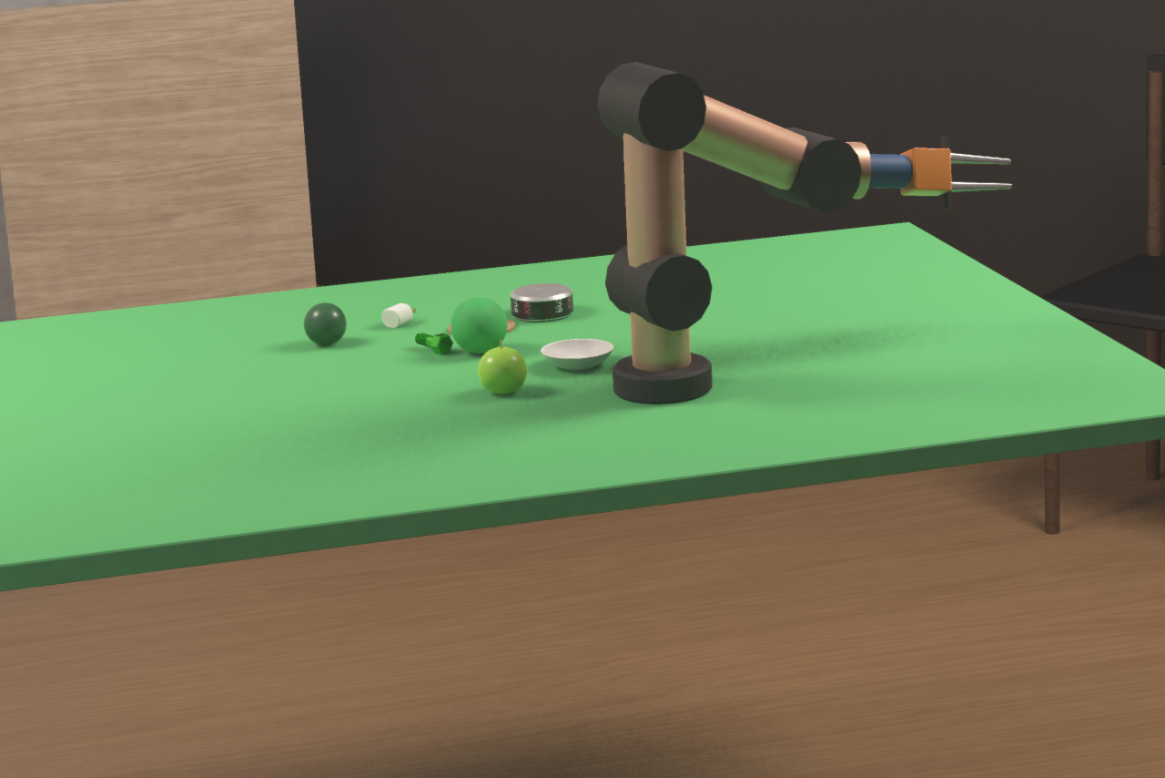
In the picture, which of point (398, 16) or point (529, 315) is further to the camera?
point (398, 16)

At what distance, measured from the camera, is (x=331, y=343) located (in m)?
3.71

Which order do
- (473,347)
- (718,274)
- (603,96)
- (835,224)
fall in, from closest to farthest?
(603,96), (473,347), (718,274), (835,224)

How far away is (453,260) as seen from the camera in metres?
7.12

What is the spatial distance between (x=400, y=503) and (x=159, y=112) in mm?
3644

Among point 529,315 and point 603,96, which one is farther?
point 529,315

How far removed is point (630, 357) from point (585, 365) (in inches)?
3.45

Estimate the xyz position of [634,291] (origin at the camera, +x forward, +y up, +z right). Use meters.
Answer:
(3.365, 0.117, 0.063)

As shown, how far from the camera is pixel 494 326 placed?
11.850 feet

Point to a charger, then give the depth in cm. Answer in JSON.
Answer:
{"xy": [398, 315], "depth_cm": 378.0}

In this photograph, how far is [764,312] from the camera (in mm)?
3778

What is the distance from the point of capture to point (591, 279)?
4.00 metres

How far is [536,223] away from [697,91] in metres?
3.60

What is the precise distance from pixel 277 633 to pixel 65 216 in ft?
6.15

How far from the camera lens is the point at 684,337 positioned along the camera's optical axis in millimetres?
3404

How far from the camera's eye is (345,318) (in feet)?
12.20

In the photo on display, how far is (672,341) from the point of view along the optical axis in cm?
339.2

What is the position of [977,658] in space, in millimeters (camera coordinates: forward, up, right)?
(4745, -455, 667)
